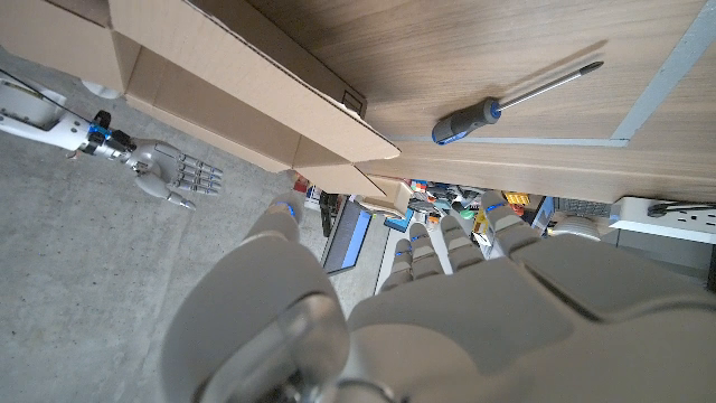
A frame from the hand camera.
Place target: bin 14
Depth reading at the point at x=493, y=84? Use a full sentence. The point at x=493, y=84 lies at roughly 29.2 centimetres from the camera.
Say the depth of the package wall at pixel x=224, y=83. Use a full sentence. From where the picture was taken, the package wall at pixel x=224, y=83 is about 25.3 centimetres away.
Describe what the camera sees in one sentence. A robot hand is in the foreground near a wood-grain table with a screwdriver and an open cardboard box, with another robot hand over a grey floor and a cluttered area in the background.
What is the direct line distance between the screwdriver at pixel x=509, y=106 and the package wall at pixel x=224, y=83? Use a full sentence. The actual distance between the screwdriver at pixel x=509, y=106 and the package wall at pixel x=224, y=83 is close to 32.2 centimetres.
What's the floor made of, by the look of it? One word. Concrete
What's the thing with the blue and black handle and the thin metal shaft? It's a screwdriver.
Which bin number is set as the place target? Bin 14
